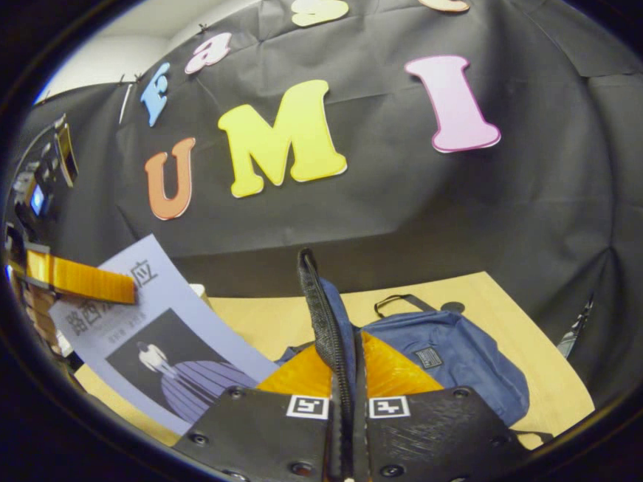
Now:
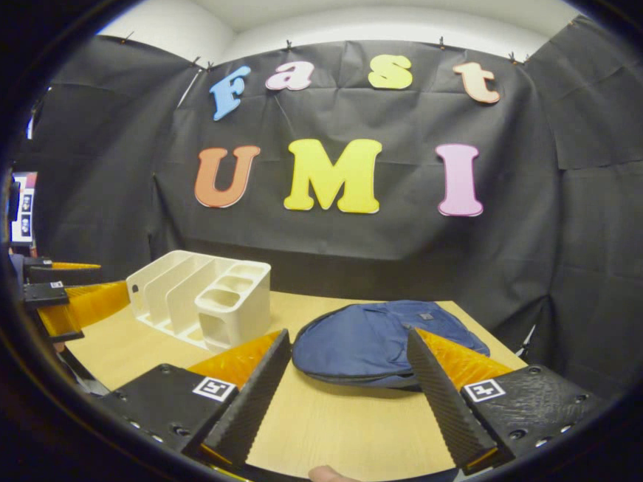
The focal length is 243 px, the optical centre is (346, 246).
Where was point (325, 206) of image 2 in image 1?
[278, 181]
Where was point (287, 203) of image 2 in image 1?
[235, 190]
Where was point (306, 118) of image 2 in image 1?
[230, 85]
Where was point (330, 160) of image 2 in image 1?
[267, 122]
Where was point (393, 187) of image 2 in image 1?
[359, 130]
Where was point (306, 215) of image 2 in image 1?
[260, 199]
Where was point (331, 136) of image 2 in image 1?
[261, 94]
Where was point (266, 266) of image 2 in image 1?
[198, 286]
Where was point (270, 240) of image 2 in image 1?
[231, 240]
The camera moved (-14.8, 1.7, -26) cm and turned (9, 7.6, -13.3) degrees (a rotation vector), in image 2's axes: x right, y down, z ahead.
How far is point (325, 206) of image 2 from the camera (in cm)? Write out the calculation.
Same point in image 1: (278, 181)
Lens distortion: too large to triangulate
Depth ≈ 88.4 cm
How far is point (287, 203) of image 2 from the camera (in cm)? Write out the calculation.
Same point in image 1: (235, 190)
Lens distortion: too large to triangulate
Depth ≈ 89.7 cm
